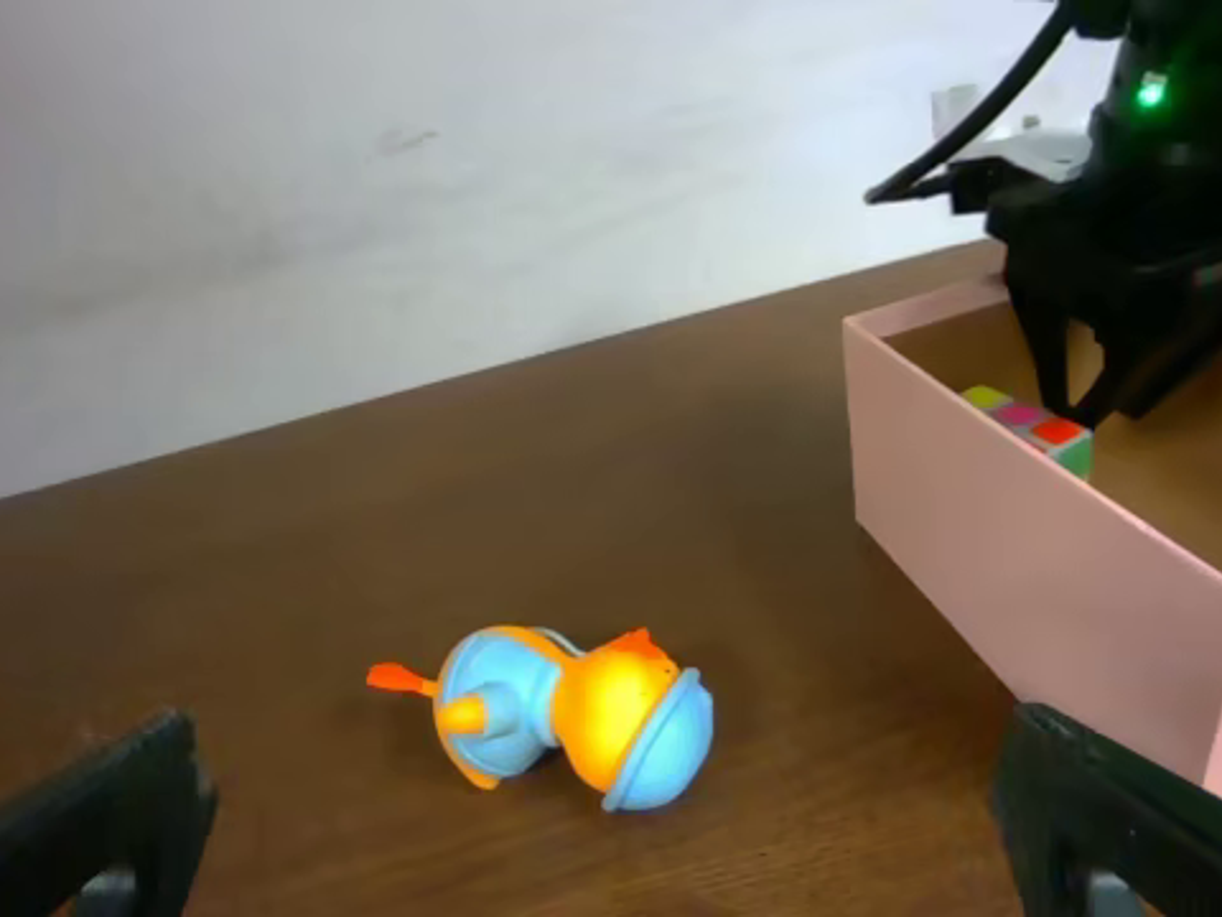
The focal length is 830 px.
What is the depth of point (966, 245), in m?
0.624
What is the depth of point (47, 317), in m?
0.572
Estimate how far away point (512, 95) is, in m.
0.544
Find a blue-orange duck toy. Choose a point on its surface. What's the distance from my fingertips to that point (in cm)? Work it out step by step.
Where the fingertips would meet: at (602, 753), depth ≈ 9.5 cm
Blue-orange duck toy: at (530, 696), depth ≈ 27.7 cm
Ahead = object depth − fingertip depth = 27.7 − 9.5 = 18.2 cm
Right of the fingertips ≈ -2.6 cm
Down from the fingertips ≈ 4.5 cm
Total distance = √(ahead² + right² + down²) = √(18.2² + (-2.6)² + 4.5²) = 18.9 cm
